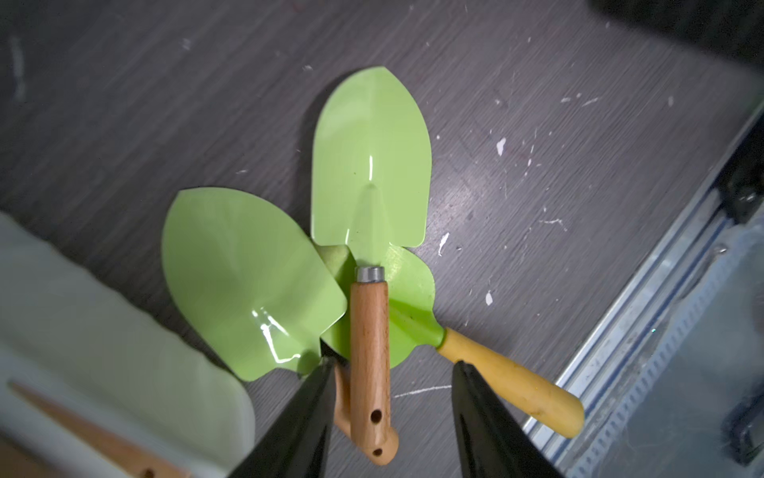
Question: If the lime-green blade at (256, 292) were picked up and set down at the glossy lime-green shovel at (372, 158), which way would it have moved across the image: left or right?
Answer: right

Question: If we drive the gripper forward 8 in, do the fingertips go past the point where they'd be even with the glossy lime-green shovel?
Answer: yes

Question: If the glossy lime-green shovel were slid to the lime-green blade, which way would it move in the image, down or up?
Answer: down

